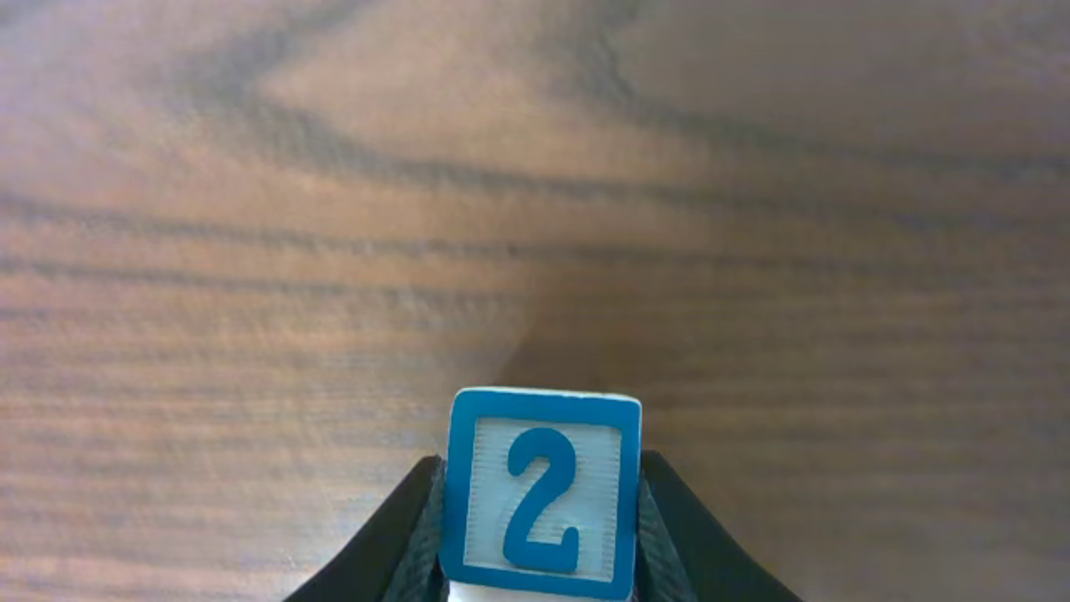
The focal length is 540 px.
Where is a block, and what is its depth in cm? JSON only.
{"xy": [544, 443], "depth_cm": 8.1}
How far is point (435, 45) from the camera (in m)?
0.131
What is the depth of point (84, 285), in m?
0.133
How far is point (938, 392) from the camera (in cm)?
10.6
